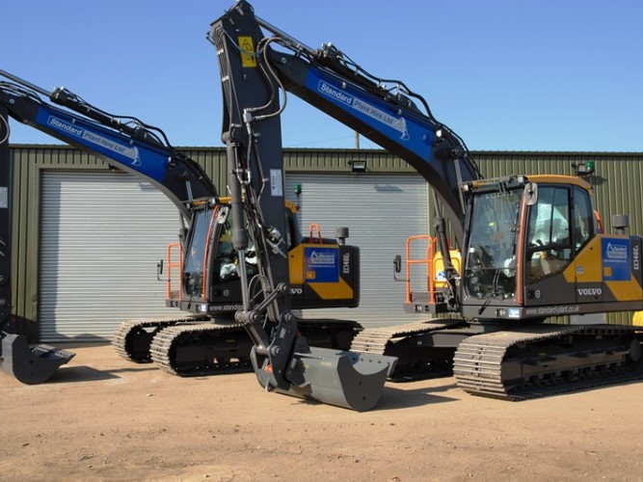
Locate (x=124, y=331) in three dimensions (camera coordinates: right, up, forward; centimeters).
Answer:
(-394, -181, 1443)

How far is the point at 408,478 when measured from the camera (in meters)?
6.02

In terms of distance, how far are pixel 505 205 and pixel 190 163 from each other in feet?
22.5

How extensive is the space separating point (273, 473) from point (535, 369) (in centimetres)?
530

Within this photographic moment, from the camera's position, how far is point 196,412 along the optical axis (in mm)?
9135

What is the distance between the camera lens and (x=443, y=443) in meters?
7.20

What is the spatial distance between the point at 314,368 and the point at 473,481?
339cm

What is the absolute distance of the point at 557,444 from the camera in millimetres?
7207

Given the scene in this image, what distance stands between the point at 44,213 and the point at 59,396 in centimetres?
1044

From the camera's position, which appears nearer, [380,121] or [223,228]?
[380,121]

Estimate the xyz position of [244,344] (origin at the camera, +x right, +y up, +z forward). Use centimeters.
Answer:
(-141, -189, 1320)

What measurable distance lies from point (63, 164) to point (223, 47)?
37.7 ft

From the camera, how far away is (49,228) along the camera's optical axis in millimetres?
19641

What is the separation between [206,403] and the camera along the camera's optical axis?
980 centimetres

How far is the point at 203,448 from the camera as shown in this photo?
281 inches

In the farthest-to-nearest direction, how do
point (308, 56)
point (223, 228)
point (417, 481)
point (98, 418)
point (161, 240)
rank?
point (161, 240) → point (223, 228) → point (308, 56) → point (98, 418) → point (417, 481)

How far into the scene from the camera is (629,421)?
845cm

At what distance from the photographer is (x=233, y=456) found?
6.81 m

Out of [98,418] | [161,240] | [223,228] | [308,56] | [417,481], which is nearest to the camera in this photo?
[417,481]

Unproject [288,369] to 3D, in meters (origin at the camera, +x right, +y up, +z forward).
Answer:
(-0.42, -1.63, 9.18)

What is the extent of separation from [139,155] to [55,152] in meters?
6.60

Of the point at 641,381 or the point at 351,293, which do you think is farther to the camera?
the point at 351,293
